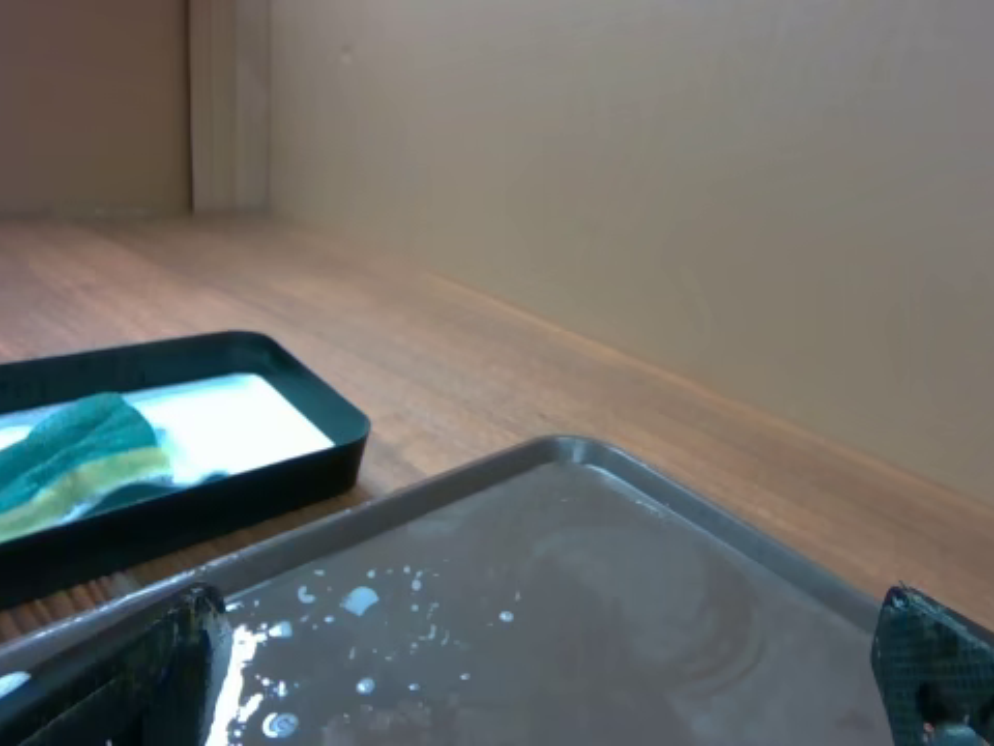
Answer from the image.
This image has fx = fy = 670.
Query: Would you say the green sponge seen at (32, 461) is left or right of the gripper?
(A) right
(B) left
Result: B
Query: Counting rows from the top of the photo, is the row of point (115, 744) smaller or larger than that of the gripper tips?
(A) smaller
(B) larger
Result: B
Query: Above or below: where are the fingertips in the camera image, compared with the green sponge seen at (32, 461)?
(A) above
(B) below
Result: B
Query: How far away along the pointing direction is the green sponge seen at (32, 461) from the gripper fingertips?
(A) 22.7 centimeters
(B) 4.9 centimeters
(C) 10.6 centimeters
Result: A
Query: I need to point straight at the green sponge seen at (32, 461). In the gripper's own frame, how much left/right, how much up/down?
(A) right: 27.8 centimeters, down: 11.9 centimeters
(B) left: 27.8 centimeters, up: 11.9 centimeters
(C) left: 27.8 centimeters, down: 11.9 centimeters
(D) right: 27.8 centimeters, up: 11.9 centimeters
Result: C
